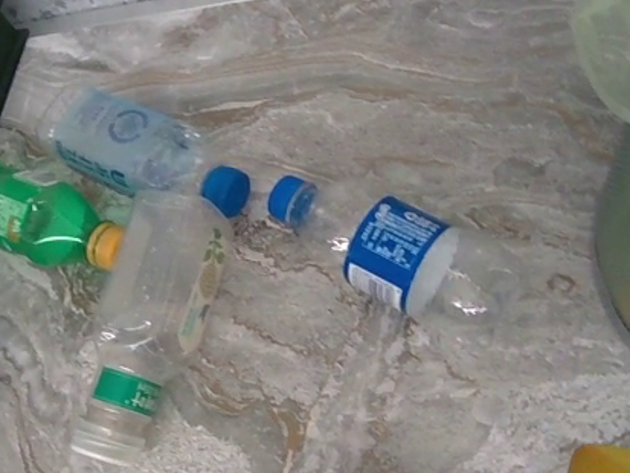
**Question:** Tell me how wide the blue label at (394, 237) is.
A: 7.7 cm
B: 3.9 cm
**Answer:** B

